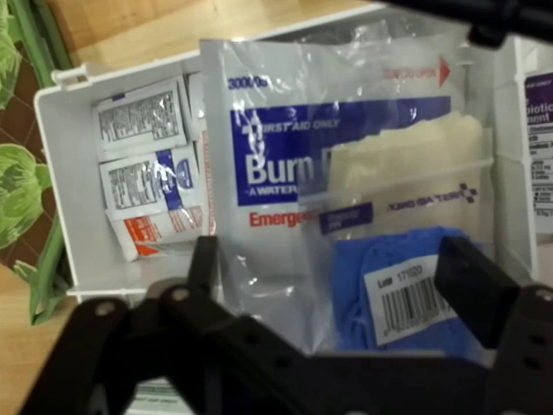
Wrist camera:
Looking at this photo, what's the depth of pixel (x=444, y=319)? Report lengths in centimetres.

Depth: 17.1cm.

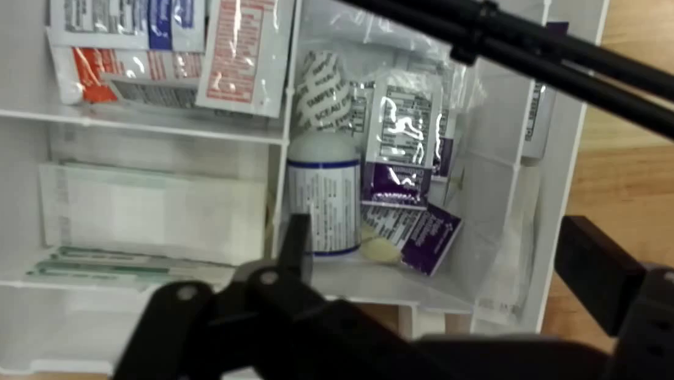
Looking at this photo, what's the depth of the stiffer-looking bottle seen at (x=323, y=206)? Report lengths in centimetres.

Depth: 20.2cm.

